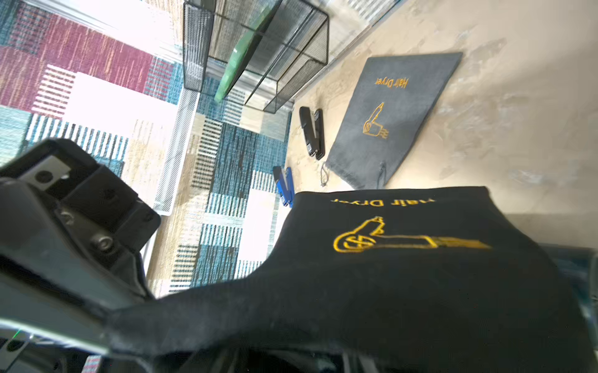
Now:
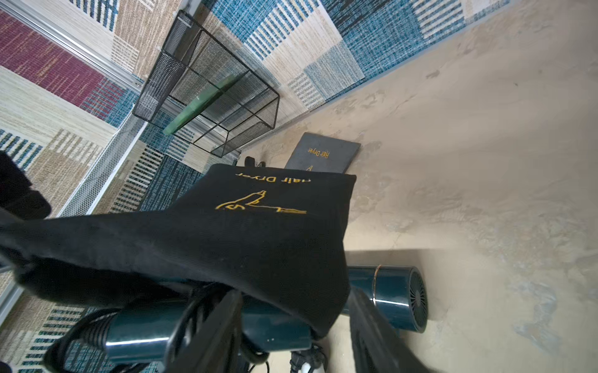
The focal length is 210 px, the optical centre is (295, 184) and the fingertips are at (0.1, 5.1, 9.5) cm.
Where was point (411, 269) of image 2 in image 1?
[591, 257]
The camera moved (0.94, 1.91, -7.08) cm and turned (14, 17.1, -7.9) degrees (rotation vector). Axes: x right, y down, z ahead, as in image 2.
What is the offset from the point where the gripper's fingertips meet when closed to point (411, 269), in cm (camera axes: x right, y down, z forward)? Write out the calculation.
Match in image 1: (591, 257)
Lens distortion: small
Without the rotation = (591, 257) rotated by (-14, -17.1, 7.9) degrees = (466, 320)
Parallax in x = 466 − 411 = 55 px
Pixels from centre = 466 − 295 = 171 px
Depth = (focal length × move right − pixels from centre × move ahead) ÷ parallax = (210 × 0.94 − 171 × (-7.08)) ÷ 55 = (197.4 − (-1210.68)) ÷ 55 = 1408.08 ÷ 55 = 25.6 cm
Right of the camera ≈ 14.2 cm
Down from the camera ≈ 9.7 cm
From the fingertips = (right, down, depth) − fingertips = (14.2, 9.7, 25.6) − (0.1, 5.1, 9.5) = (14.1, 4.6, 16.1) cm
Is that point where the fingertips would close? no
